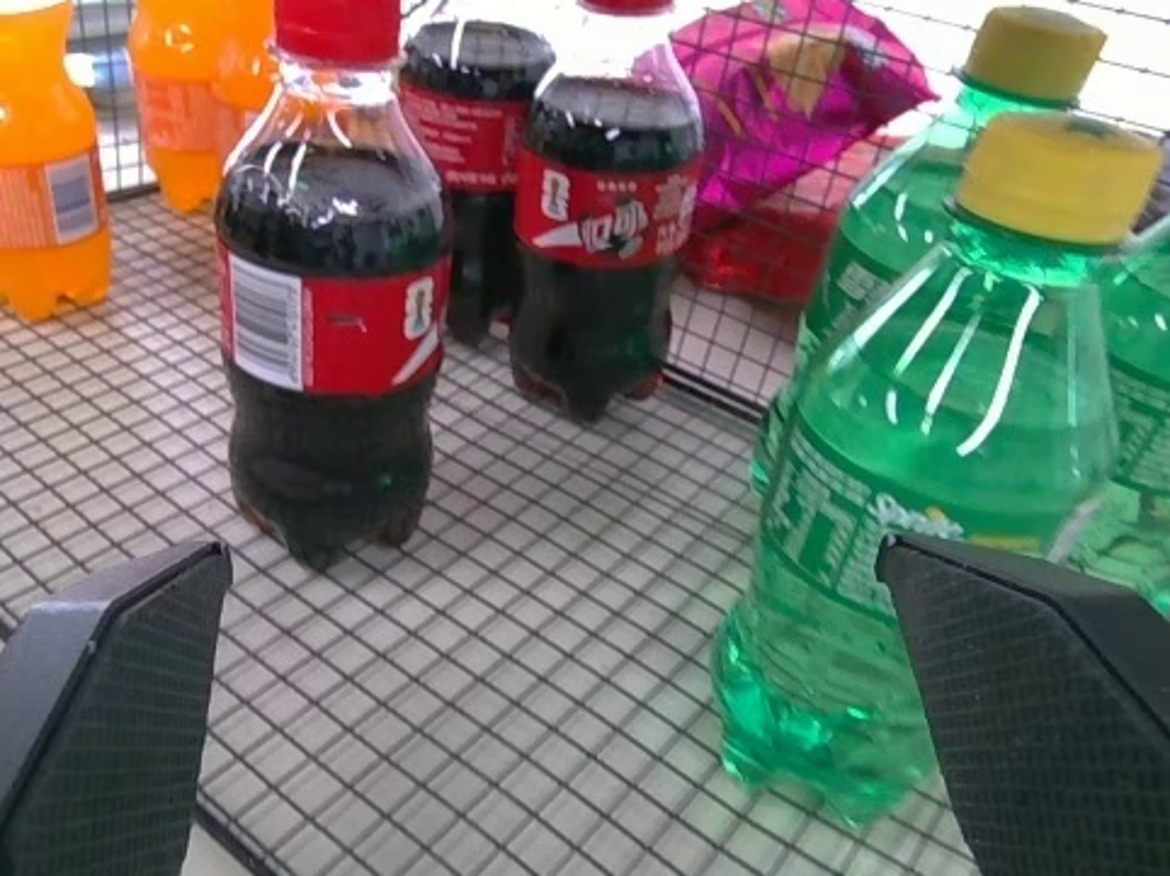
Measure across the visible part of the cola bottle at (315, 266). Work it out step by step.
Real size ~ 6.0 cm
Edge pixels: (218, 270), (446, 261)
Size in pixels = sqrt((446 - 218)**2 + (270 - 261)**2) = 228 px
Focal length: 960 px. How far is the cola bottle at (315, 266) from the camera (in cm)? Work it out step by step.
Distance from the camera = focal length * real size / size in pixels = 960 * 6.0 / 228 = 25.3 cm
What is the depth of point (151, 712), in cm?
7.9
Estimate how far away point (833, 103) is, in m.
0.444
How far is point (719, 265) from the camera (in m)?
0.477
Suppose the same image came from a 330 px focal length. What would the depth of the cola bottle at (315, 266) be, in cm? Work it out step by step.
Distance from the camera = focal length * real size / size in pixels = 330 * 6.0 / 228 = 8.7 cm
